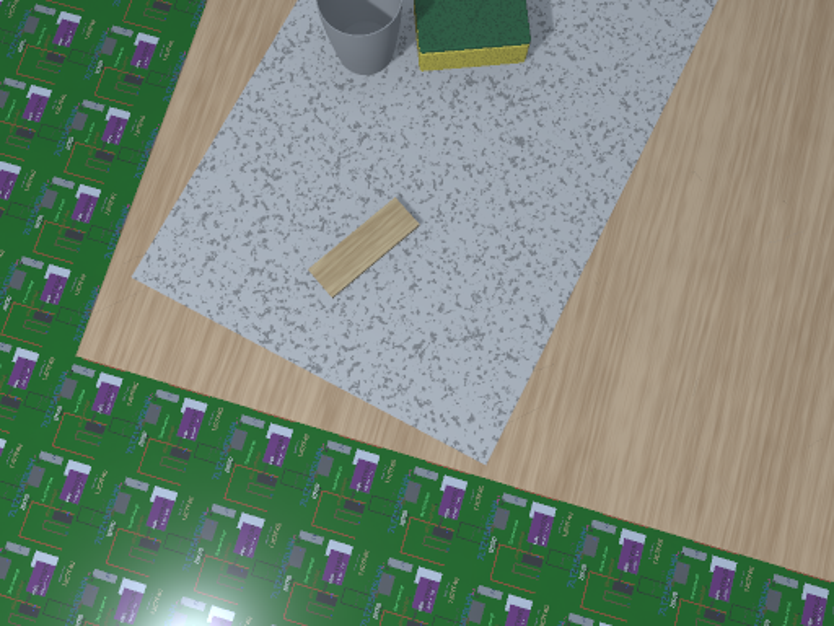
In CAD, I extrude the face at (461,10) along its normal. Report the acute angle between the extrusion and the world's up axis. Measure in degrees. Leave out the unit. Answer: 0
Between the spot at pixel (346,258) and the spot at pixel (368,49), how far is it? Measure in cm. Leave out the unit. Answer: 18.1
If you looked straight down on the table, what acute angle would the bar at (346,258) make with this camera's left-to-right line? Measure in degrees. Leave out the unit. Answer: 41
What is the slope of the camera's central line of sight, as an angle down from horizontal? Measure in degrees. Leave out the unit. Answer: 80
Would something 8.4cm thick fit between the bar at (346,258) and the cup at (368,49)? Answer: Yes
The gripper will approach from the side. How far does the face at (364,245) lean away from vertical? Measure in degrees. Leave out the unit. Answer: 90
